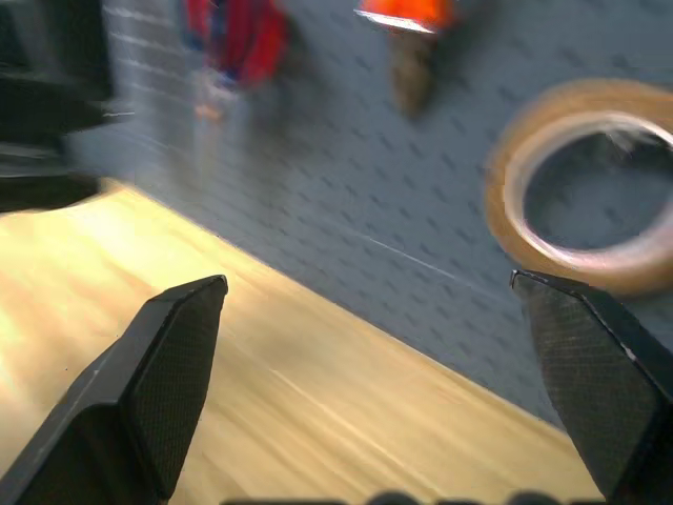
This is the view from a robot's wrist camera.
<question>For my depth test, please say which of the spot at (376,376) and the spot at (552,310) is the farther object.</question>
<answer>The spot at (376,376)</answer>
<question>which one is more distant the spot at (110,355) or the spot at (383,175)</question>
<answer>The spot at (383,175)</answer>
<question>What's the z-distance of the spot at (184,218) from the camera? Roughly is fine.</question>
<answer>55 centimetres</answer>
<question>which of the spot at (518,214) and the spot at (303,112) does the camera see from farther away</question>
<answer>The spot at (303,112)</answer>
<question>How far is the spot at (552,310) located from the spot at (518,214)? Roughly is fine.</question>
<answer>20 centimetres</answer>
